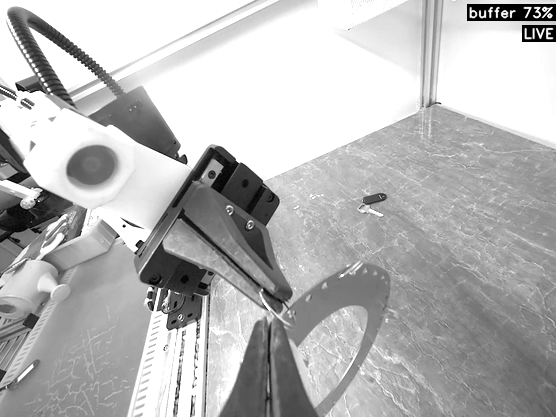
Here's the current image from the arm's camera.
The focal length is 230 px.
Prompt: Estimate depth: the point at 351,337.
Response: 345 mm.

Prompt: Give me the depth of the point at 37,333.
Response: 569 mm.

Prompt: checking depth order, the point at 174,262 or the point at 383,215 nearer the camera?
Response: The point at 174,262.

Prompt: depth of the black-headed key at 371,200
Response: 509 mm.

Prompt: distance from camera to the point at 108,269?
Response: 651 mm.

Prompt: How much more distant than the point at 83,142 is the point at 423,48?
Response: 545 mm.

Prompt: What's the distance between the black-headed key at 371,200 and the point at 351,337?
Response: 267 mm.

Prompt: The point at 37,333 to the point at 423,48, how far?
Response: 1225 mm.

